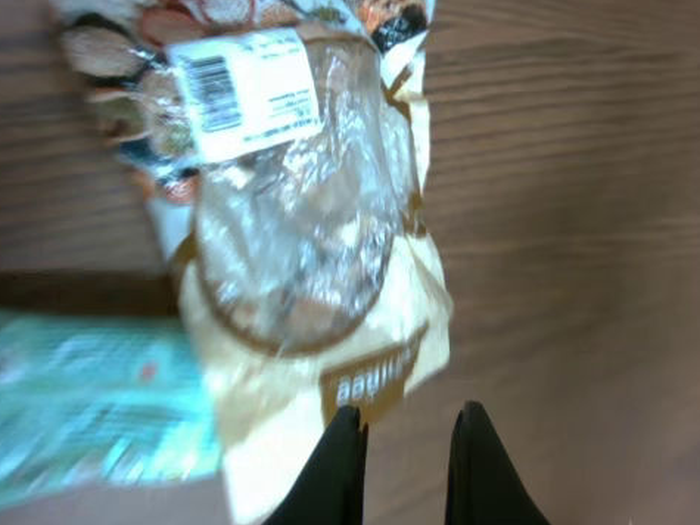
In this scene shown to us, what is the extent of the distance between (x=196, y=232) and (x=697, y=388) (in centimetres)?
51.0

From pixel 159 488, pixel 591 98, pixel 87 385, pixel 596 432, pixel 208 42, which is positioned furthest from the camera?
pixel 596 432

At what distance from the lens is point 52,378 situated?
18.6cm

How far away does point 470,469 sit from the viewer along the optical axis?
0.241ft

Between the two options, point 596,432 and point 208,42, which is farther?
point 596,432

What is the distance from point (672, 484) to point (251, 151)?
568 millimetres

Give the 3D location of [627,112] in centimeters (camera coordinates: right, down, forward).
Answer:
(18.7, -10.1, 31.0)

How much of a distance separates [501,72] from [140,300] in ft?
0.715

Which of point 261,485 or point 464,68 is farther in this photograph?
point 464,68

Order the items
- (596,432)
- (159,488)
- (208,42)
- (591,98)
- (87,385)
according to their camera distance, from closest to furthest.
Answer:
(208,42)
(87,385)
(159,488)
(591,98)
(596,432)

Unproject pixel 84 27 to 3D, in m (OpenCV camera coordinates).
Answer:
(-0.078, -0.070, 0.146)

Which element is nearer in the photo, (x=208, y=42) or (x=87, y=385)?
(x=208, y=42)

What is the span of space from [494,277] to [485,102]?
107mm

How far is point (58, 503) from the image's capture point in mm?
224

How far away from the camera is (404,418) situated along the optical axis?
0.982 ft

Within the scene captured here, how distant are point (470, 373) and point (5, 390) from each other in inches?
9.71

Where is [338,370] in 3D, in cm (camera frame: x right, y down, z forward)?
(-0.5, 4.9, 21.8)

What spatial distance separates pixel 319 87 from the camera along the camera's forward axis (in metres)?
0.184

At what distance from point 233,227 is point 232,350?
53mm

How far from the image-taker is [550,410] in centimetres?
36.2

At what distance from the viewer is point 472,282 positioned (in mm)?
292

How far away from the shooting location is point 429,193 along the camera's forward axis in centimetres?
26.2

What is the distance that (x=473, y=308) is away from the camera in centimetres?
29.9
